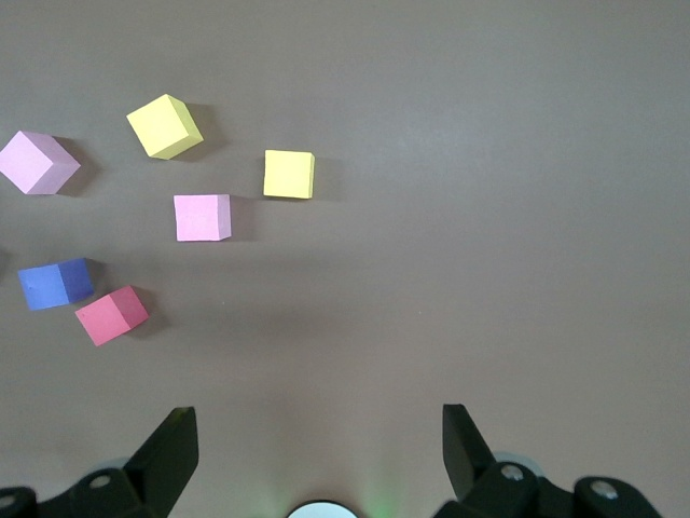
What's the camera depth reading for the point at column 622, row 54? -> 58.1 cm.
What's the camera depth reading for the point at column 315, row 165? -> 61.4 cm.
What's the camera depth reading for the point at column 41, row 386? -> 67.9 cm.
What's the camera depth reading for the point at column 528, row 288? -> 64.0 cm.
What's the camera depth reading for the point at column 449, row 349? -> 65.8 cm.
What's the camera depth reading for the point at column 239, row 138? -> 60.9 cm.
From this vantage point, how far off is the point at column 585, row 144? -> 60.2 cm.
How far off is the point at column 239, row 138 from the point at column 622, row 54? -> 55.6 cm.
